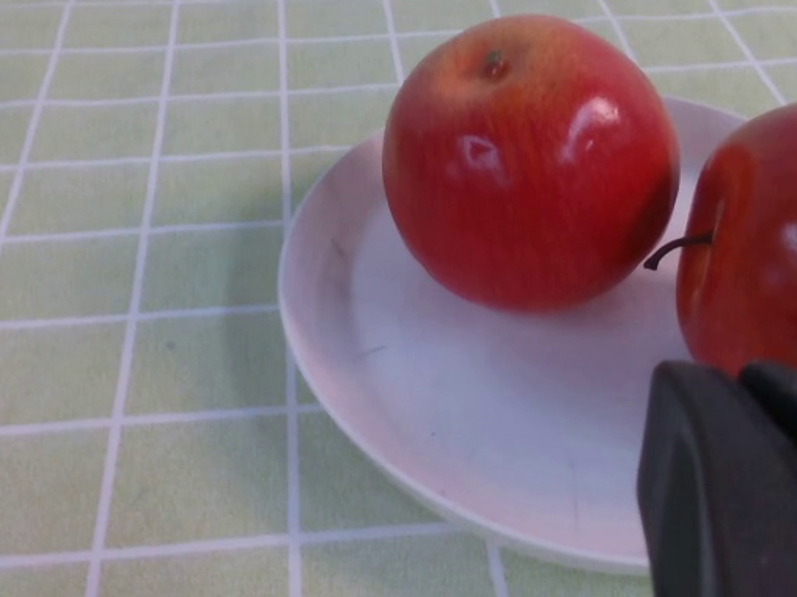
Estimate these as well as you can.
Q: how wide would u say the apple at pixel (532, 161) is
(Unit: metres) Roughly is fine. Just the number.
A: 0.08
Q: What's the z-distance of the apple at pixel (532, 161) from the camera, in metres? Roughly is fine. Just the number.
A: 0.23
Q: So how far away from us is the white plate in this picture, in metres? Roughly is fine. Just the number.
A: 0.25
